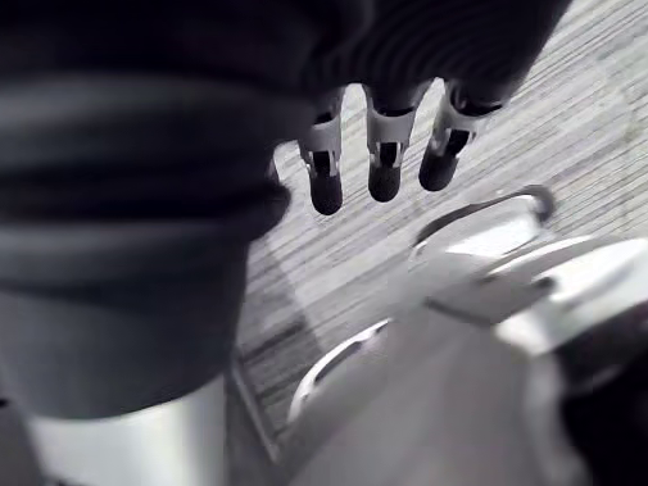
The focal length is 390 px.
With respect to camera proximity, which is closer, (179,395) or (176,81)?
(176,81)

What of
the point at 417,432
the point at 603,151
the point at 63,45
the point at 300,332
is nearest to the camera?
the point at 63,45

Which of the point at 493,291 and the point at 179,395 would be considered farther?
the point at 493,291

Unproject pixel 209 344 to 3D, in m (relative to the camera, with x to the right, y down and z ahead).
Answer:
(-0.022, 0.020, 0.076)

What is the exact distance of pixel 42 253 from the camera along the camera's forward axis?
0.140 feet

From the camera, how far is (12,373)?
0.05m

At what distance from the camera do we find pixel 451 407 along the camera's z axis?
0.341ft

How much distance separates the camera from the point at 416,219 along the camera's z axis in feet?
2.09

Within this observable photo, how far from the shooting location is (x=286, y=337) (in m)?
0.69

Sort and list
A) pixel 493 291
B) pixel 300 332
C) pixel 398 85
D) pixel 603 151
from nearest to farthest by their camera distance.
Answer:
pixel 398 85 → pixel 493 291 → pixel 603 151 → pixel 300 332

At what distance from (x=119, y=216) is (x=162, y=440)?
0.179 ft

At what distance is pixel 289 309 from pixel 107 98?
674 mm

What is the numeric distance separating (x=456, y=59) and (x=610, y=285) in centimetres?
15.4

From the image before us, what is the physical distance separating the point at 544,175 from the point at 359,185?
0.929ft

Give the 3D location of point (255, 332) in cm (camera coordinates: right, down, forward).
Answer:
(-12.5, 16.6, 71.3)

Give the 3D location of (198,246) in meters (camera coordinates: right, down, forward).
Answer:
(-0.015, 0.000, 0.047)

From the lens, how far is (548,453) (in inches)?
3.13

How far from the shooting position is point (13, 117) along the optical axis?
0.04 metres

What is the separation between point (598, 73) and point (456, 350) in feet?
2.07

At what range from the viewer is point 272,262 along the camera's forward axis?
2.338 ft

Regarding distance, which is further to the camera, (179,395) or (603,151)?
(603,151)

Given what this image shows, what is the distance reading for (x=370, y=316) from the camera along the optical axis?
2.127ft

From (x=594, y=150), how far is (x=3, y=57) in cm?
68.8
